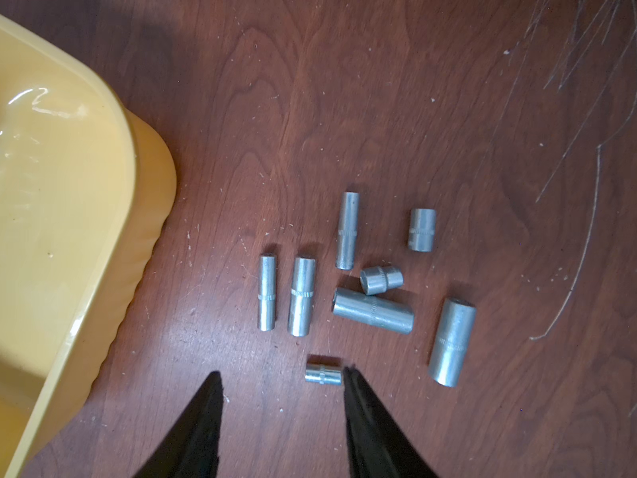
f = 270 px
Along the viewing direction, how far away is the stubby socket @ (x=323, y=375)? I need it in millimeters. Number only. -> 174
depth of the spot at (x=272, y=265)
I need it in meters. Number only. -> 0.170
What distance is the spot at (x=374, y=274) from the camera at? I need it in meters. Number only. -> 0.166
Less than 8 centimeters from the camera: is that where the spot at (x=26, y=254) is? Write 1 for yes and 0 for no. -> 0
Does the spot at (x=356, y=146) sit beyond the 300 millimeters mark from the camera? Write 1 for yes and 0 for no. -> 0
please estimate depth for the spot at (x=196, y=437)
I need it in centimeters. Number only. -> 6.6
